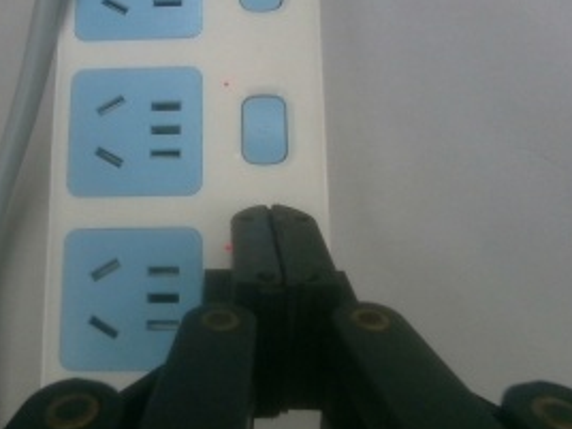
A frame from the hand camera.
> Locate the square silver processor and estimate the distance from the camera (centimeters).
I don't see a square silver processor.
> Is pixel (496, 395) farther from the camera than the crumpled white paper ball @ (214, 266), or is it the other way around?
I can't tell, because I don't see any crumpled white paper ball.
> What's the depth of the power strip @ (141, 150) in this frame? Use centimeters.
Relative to the camera, the power strip @ (141, 150) sits at a depth of 11.4 cm.
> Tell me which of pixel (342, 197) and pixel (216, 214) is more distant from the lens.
Of pixel (342, 197) and pixel (216, 214), the more distant from the viewpoint is pixel (342, 197).
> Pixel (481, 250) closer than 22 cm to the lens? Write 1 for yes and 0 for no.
1
